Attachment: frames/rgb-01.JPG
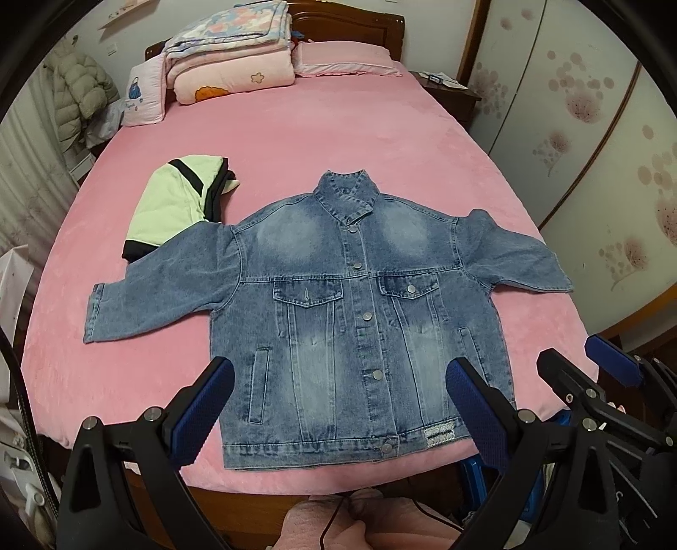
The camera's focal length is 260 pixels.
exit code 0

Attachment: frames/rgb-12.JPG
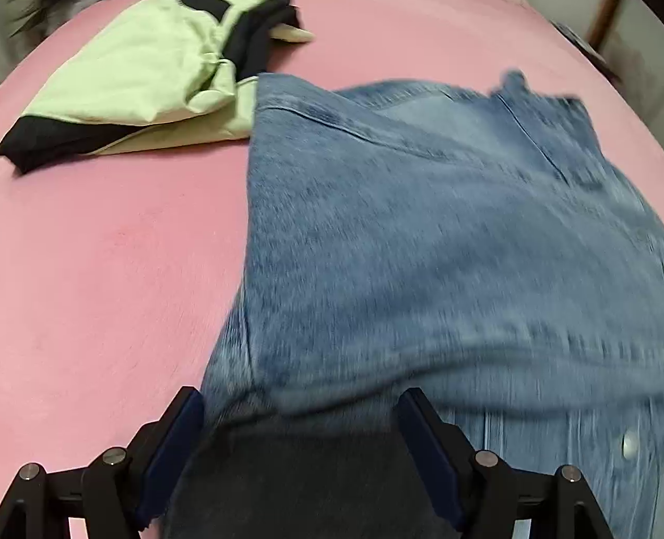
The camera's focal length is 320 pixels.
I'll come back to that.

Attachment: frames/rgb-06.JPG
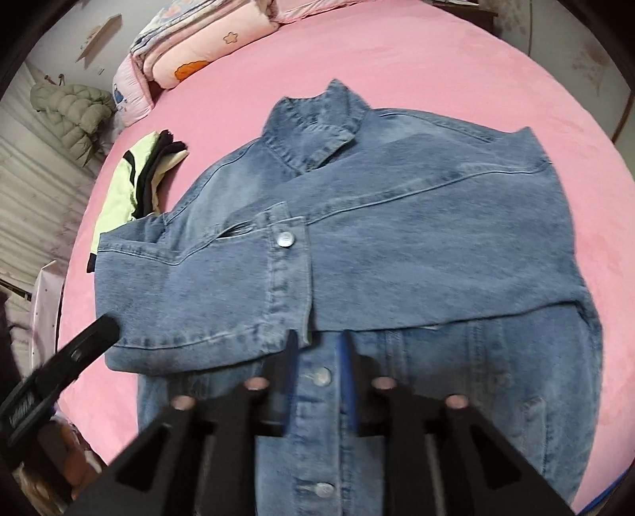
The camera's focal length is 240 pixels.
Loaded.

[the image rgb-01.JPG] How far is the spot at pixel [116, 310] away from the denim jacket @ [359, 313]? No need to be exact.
22 inches
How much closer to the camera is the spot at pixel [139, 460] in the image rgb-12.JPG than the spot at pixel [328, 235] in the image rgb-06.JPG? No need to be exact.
7 inches
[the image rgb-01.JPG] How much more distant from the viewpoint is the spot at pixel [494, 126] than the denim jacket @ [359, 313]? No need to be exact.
33 inches
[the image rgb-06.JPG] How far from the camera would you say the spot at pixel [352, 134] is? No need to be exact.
10 inches
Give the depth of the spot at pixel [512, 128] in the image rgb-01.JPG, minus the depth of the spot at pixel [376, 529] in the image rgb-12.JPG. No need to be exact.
42 inches
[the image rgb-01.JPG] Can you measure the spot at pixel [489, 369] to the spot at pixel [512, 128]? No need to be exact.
65 inches
